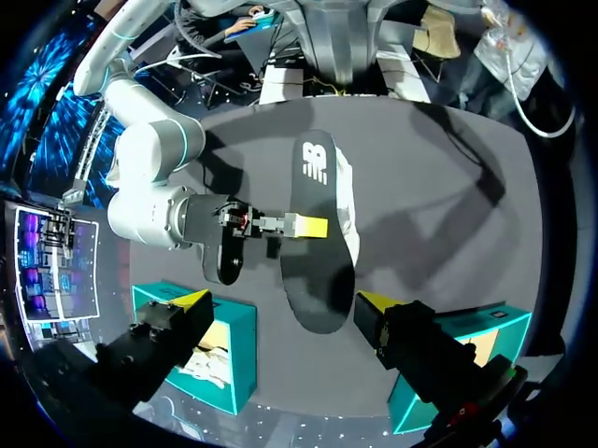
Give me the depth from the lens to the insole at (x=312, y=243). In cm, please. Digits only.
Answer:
23.2
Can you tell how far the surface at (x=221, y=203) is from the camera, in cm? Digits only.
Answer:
22.4
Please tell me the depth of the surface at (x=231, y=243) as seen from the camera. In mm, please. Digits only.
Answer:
233
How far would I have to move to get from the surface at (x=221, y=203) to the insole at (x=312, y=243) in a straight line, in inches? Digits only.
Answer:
4.6
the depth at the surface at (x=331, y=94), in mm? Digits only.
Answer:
794
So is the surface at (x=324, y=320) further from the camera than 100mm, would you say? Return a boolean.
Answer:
True
